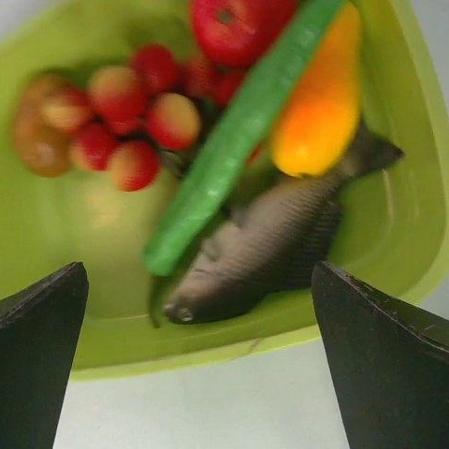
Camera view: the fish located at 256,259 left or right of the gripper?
right

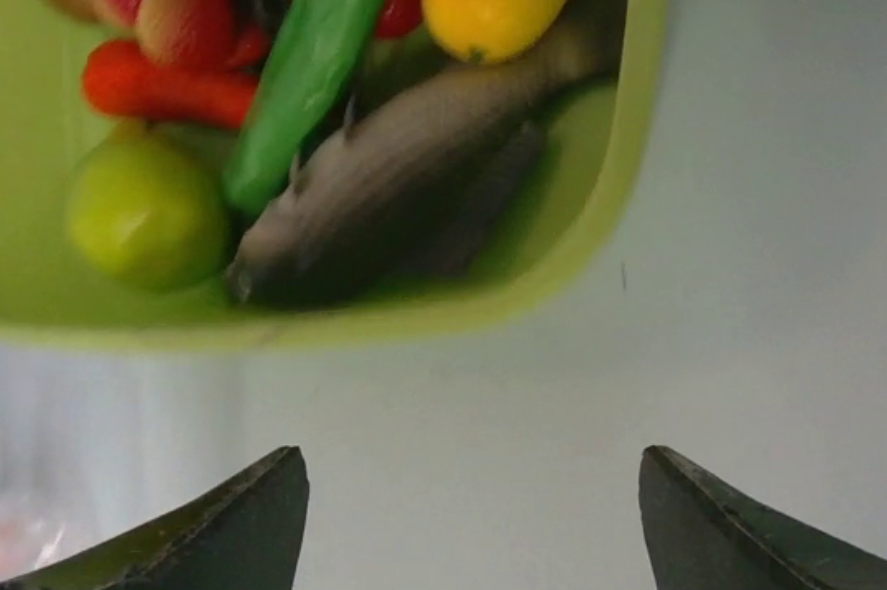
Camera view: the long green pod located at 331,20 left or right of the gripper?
left

